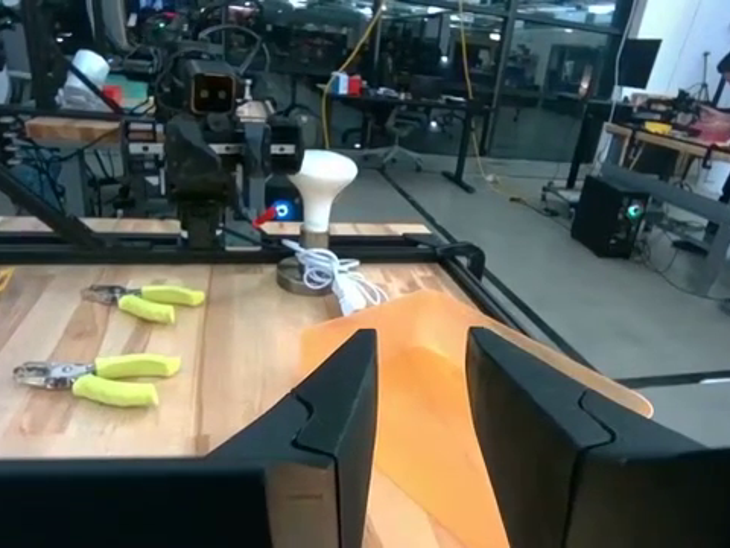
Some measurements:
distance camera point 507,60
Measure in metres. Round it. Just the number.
4.5
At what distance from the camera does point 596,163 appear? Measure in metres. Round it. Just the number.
3.7
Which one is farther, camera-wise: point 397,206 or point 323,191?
point 397,206
